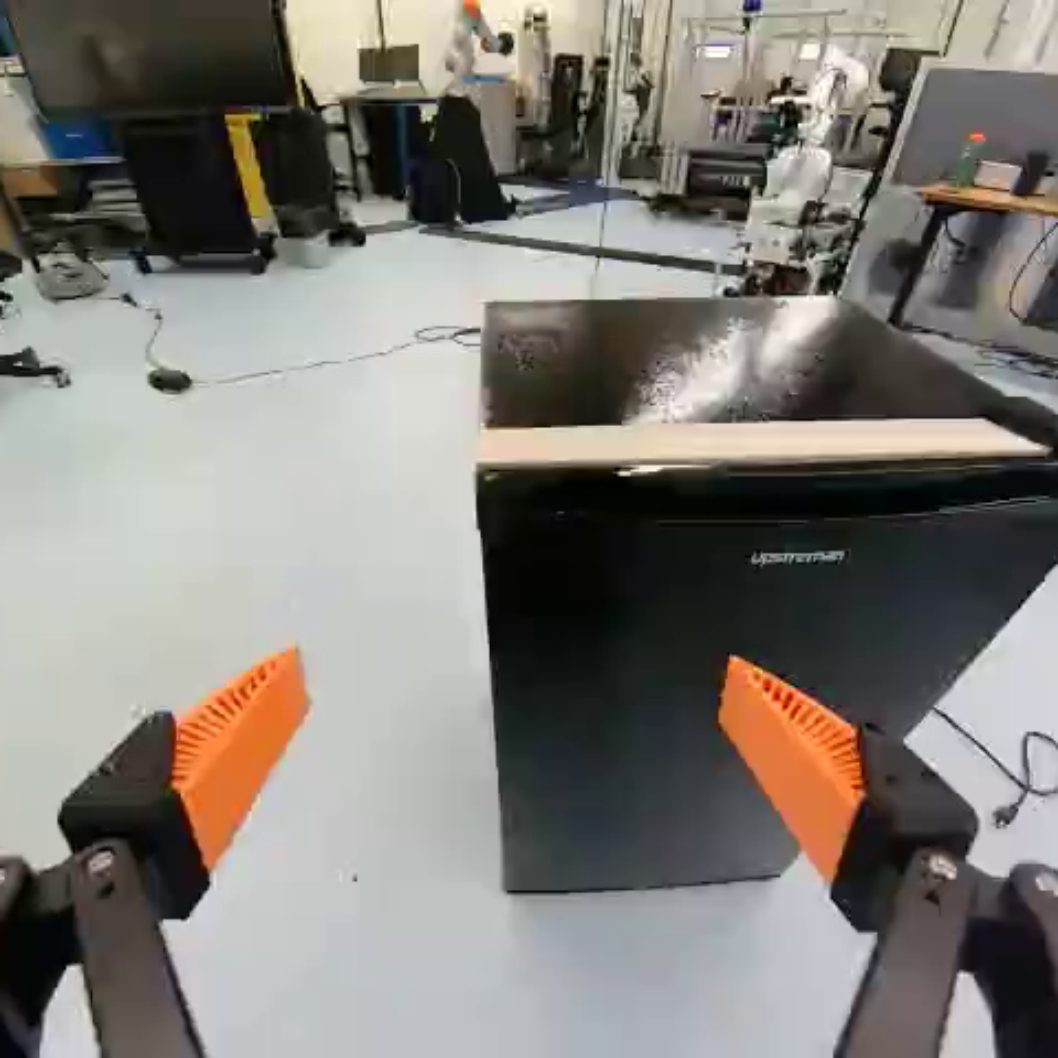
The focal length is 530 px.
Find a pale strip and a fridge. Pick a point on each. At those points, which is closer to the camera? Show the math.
Pale strip: at (765, 444), depth ≈ 39.4 cm
Fridge: at (677, 662), depth ≈ 45.6 cm
Comparison: 39.4 < 45.6
Closer: pale strip
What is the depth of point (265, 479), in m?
1.722
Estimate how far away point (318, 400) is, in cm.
221.1
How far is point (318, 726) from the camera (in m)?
1.012
